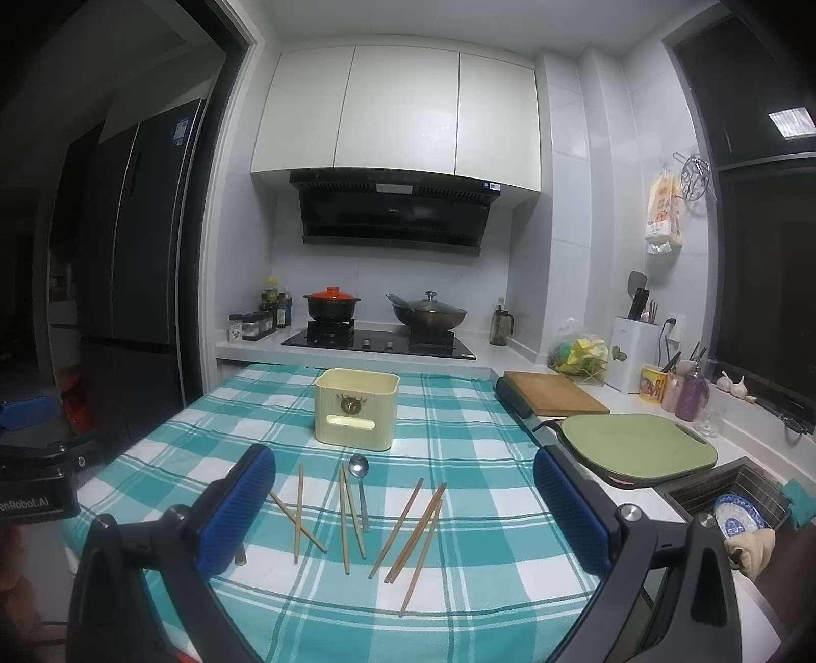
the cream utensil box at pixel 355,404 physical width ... 159 mm
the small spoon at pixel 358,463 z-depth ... 517 mm
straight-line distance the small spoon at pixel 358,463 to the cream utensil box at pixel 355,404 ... 114 mm
